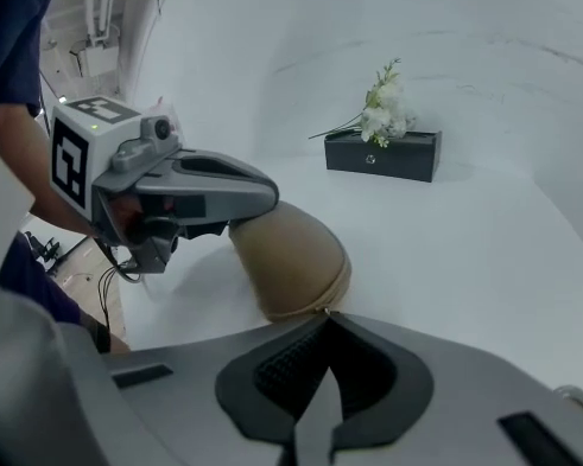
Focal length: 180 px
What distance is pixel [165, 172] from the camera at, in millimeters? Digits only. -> 122
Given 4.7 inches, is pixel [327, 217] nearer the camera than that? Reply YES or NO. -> NO.
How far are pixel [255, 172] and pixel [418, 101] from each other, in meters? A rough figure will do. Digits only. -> 0.43
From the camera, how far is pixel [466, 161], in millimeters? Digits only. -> 282
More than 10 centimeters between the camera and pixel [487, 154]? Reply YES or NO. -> YES.
